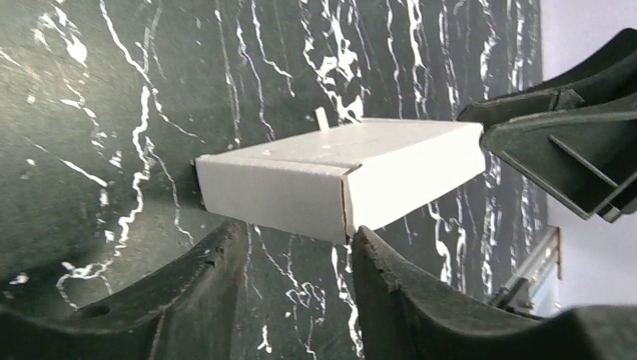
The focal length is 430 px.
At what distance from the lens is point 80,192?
0.504ft

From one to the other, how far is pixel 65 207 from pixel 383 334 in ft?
0.39

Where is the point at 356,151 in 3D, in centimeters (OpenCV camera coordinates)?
(1.5, -1.1, 17.5)

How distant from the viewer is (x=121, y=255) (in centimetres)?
16.6

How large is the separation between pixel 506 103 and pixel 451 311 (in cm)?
20.5

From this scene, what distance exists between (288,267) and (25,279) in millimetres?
129

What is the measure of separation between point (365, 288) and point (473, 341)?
80 mm

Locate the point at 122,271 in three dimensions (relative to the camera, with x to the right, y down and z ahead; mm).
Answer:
(-77, 36, 167)

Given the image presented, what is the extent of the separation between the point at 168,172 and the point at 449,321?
14.5cm

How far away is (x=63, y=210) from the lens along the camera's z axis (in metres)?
0.15

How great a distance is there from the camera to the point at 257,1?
217 mm

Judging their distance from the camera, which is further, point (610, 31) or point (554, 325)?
point (610, 31)

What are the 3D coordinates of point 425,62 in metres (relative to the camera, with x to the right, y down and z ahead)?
(0.087, -0.097, 0.359)

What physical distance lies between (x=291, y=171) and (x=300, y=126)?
0.306ft

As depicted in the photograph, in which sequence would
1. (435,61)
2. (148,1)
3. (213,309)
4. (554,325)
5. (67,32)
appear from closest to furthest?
(554,325) → (213,309) → (67,32) → (148,1) → (435,61)

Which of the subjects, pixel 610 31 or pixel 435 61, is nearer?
pixel 435 61

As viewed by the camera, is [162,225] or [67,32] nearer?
[67,32]

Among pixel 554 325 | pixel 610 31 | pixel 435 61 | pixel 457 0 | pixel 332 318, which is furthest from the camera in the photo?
pixel 610 31

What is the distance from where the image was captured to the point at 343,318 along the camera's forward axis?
0.28 metres

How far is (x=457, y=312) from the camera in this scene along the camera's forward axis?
0.241 feet

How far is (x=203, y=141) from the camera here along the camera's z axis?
0.638 feet

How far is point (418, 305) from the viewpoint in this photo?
0.256 feet

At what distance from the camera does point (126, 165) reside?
0.547 ft
